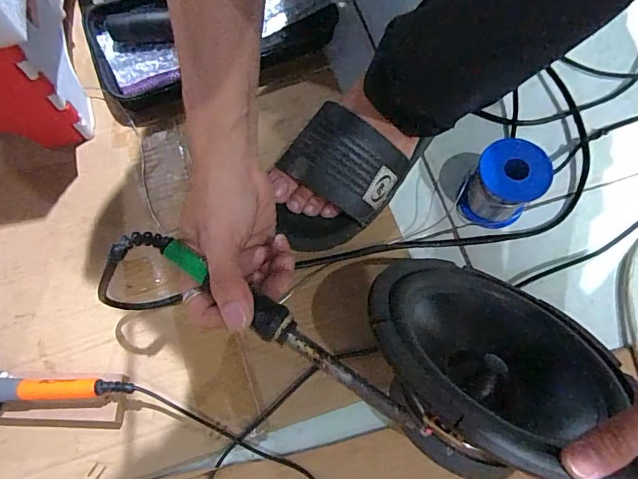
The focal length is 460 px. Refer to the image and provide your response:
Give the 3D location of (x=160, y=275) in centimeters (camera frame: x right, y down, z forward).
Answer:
(-16.1, 3.7, 45.0)

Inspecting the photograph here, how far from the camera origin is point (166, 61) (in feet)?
1.632

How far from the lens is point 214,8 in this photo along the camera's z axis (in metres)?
0.315

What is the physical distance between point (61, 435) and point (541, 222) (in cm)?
50.5

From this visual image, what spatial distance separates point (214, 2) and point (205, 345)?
280 mm

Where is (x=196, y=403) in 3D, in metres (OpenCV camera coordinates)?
(-0.112, 0.150, 0.400)

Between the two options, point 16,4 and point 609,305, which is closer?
point 16,4

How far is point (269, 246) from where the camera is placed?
0.368 m

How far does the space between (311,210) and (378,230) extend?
0.074 metres

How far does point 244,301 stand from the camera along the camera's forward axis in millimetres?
294

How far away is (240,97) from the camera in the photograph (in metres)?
0.332

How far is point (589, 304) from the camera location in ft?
1.491

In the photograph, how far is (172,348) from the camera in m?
0.419

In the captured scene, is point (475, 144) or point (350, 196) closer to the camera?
point (350, 196)

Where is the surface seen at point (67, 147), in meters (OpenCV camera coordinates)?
(-0.283, -0.101, 0.503)

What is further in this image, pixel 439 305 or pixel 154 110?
pixel 154 110

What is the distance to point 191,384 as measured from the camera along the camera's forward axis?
15.99 inches

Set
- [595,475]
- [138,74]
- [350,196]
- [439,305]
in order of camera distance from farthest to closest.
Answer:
[138,74], [350,196], [439,305], [595,475]

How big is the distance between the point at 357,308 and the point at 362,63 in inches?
11.60

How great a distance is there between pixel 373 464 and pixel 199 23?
1.210ft

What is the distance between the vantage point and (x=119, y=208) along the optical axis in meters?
0.478

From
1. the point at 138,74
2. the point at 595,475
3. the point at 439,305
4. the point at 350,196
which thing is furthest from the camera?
the point at 138,74

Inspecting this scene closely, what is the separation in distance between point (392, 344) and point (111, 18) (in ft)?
1.482
